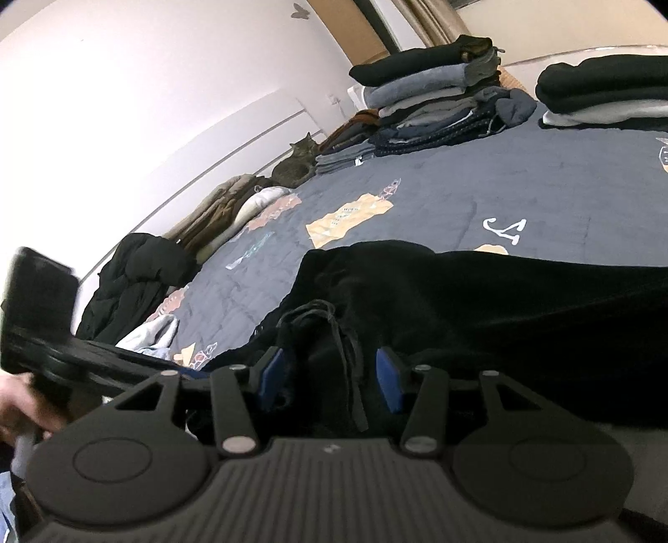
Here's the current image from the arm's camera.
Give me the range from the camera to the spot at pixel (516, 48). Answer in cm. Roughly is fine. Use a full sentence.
The spot at pixel (516, 48) sits 102 cm from the camera.
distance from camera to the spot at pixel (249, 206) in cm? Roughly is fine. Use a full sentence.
From where the picture was taken, the spot at pixel (249, 206) is about 127 cm away.
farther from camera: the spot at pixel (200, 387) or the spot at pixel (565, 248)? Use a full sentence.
When the spot at pixel (200, 387) and the spot at pixel (565, 248) are compared by camera distance, the farther is the spot at pixel (565, 248).
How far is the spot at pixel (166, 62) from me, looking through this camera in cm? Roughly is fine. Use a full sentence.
By my estimate, the spot at pixel (166, 62) is 121 cm from the camera.
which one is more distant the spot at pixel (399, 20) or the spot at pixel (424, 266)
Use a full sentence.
When the spot at pixel (399, 20) and the spot at pixel (424, 266) are compared by camera distance, the farther is the spot at pixel (399, 20).
